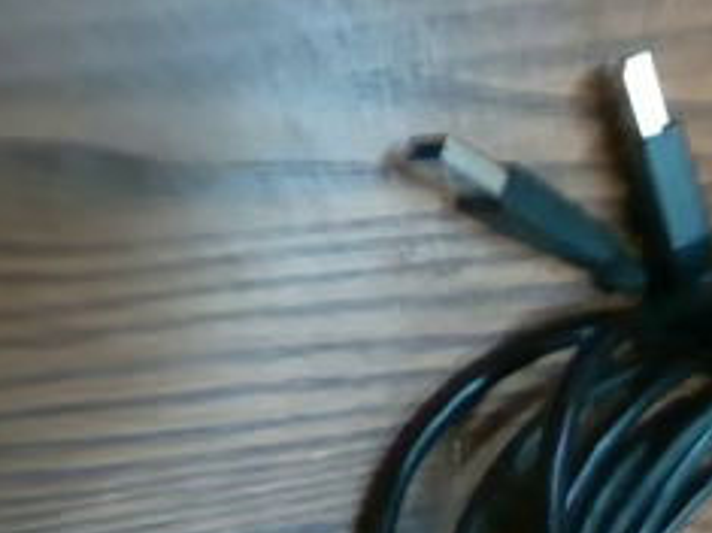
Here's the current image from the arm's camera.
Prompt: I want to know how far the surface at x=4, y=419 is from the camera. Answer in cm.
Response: 15.7 centimeters

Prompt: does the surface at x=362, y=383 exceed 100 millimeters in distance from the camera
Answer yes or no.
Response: Yes

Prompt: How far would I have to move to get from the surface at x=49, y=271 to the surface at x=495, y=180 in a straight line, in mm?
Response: 71 millimeters

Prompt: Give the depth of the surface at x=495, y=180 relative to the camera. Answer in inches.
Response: 6.2 inches

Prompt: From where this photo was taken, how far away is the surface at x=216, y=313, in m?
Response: 0.163 meters

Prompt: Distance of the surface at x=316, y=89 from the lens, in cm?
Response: 16.4 centimeters

